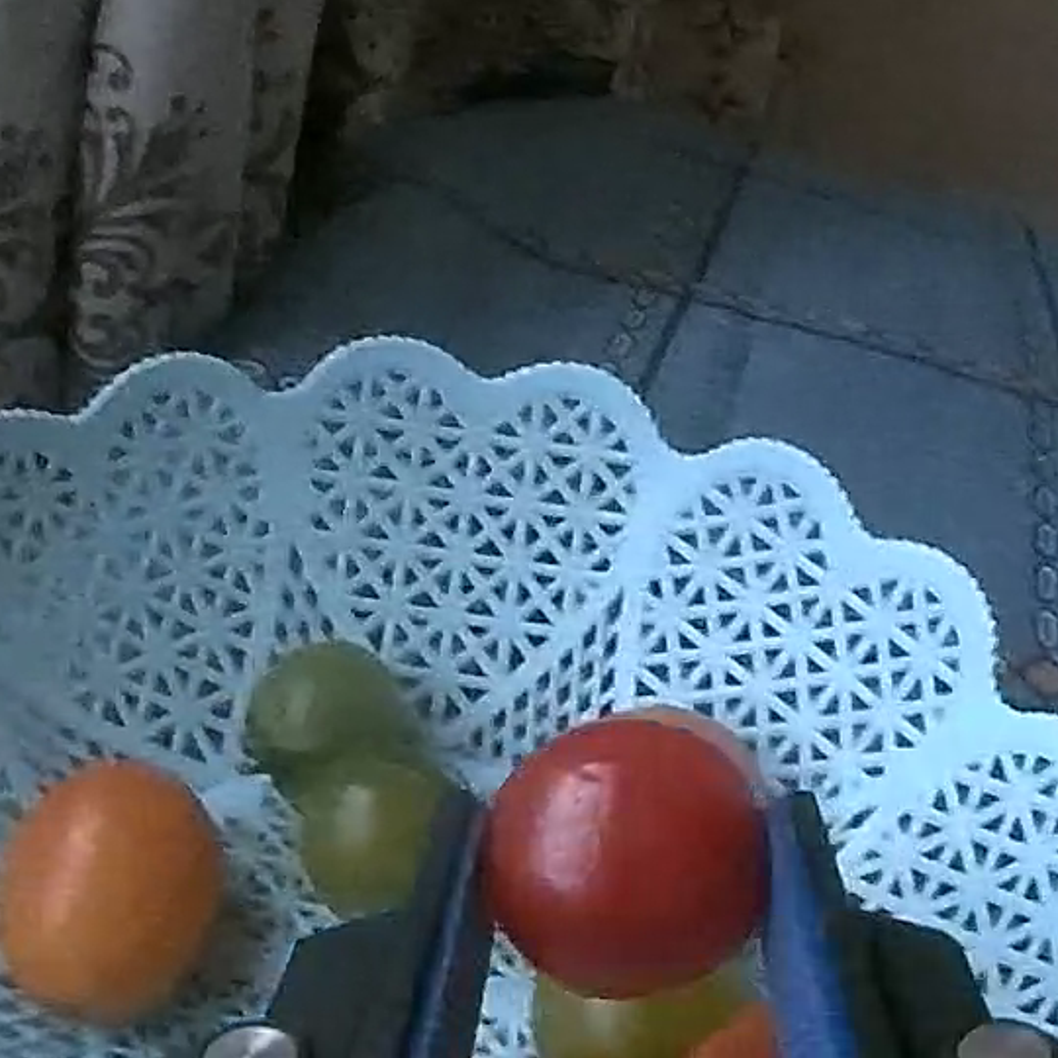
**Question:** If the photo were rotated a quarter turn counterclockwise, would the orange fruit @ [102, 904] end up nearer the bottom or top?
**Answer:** Bottom

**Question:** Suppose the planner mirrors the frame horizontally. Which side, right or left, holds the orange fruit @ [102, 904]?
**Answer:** Right

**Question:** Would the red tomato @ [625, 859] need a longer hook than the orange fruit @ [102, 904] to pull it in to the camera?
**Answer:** No

